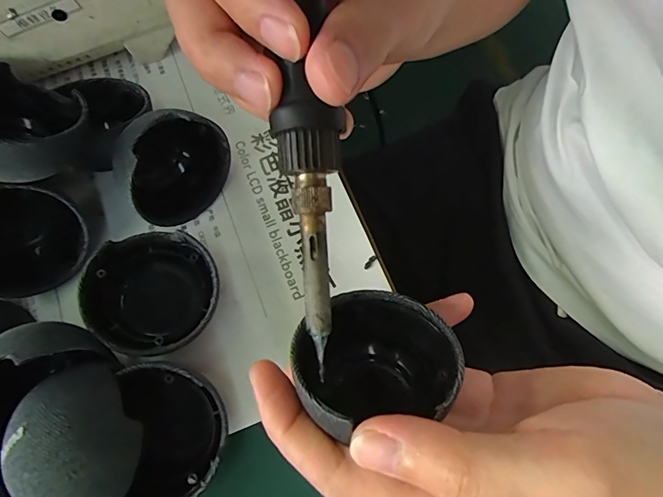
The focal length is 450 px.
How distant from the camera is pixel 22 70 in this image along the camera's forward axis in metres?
0.27

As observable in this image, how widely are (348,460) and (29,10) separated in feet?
0.88

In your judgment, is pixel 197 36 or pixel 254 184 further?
pixel 254 184

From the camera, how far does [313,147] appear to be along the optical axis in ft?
0.44

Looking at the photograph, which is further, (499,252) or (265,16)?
(499,252)

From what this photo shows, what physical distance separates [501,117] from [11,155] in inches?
14.77

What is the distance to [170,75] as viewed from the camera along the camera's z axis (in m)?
0.29

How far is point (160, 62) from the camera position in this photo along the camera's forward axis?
294 mm

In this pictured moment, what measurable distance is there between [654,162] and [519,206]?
0.344 ft

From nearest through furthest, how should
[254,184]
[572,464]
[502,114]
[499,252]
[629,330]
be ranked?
[572,464] < [254,184] < [629,330] < [499,252] < [502,114]

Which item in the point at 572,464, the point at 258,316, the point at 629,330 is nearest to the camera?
the point at 572,464

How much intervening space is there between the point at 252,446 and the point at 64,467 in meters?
0.08

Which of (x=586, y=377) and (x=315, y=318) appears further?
(x=586, y=377)

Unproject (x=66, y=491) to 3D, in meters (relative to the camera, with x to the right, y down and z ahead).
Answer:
(-0.096, 0.088, 0.162)

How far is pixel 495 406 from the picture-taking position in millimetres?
185

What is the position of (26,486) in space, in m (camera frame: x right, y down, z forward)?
(-0.110, 0.086, 0.160)

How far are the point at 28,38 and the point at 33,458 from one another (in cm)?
22.0

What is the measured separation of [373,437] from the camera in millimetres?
135

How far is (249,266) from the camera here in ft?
0.82

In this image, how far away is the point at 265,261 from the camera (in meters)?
0.25

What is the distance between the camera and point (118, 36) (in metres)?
0.27

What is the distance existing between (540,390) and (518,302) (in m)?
0.19

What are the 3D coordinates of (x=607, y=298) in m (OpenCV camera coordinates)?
(0.193, 0.035, 0.312)
